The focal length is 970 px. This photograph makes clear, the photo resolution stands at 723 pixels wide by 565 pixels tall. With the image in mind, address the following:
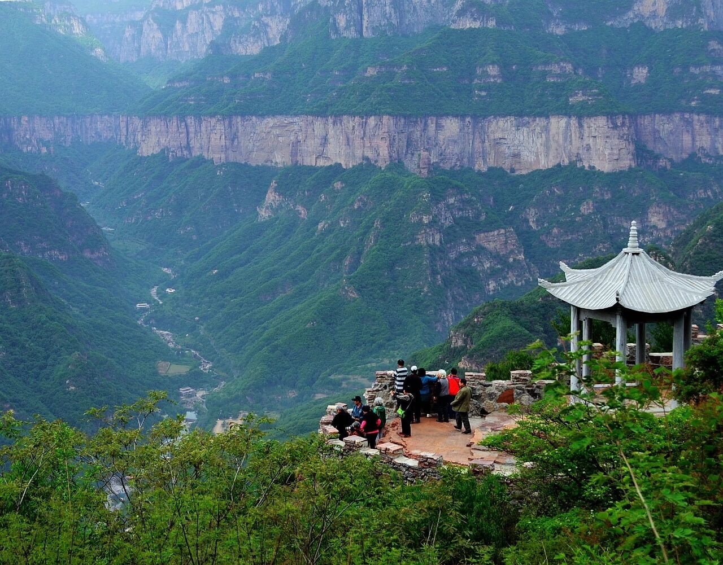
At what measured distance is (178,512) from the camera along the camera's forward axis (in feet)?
62.8

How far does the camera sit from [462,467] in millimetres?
23969

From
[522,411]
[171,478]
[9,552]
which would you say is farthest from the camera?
[522,411]

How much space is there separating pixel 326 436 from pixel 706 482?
11008 millimetres

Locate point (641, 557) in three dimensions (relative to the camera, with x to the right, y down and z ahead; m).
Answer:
(3.80, 3.74, 13.11)

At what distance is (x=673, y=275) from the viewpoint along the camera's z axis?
2859 centimetres

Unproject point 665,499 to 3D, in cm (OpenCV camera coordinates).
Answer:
(432, 309, 1371)

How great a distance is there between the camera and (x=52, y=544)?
1897cm

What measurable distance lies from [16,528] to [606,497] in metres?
12.0

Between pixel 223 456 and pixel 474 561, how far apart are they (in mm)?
6968

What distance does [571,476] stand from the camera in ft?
69.1

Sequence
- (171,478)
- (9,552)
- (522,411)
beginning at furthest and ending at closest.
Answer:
(522,411)
(171,478)
(9,552)

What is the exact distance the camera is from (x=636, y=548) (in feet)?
48.3

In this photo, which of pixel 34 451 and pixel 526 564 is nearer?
pixel 526 564

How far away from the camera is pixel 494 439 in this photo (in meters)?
24.3

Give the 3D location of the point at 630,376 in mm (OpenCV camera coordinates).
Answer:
(4091, 1428, 14711)

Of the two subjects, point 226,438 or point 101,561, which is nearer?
point 101,561

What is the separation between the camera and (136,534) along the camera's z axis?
784 inches

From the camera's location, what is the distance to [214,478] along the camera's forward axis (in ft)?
72.0

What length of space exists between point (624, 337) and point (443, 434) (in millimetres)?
5915

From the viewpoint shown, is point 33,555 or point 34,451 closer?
point 33,555

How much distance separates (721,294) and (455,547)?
203 ft

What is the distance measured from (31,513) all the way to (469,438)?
39.4ft
